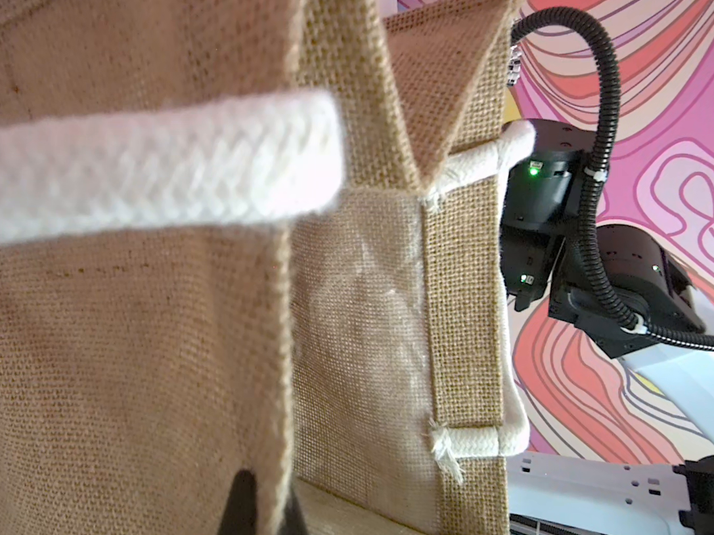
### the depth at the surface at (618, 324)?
Approximately 37 cm.

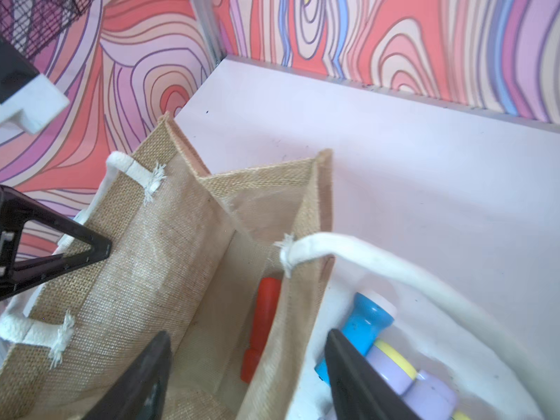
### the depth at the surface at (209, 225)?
Approximately 30 cm.

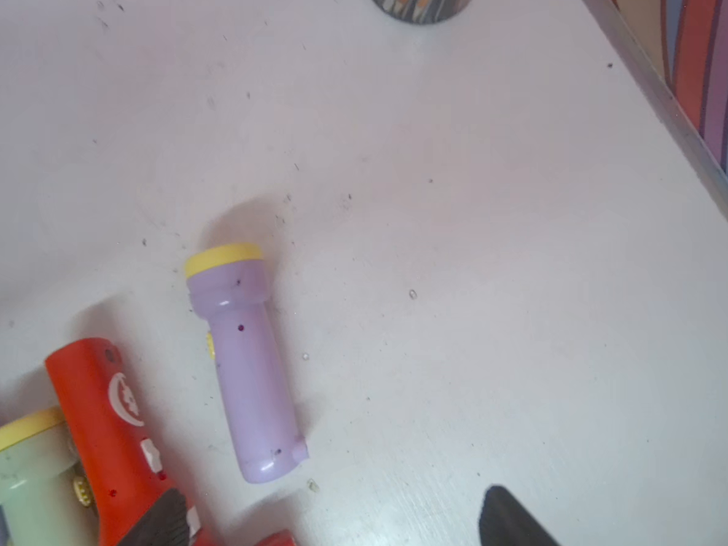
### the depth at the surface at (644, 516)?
Approximately 26 cm.

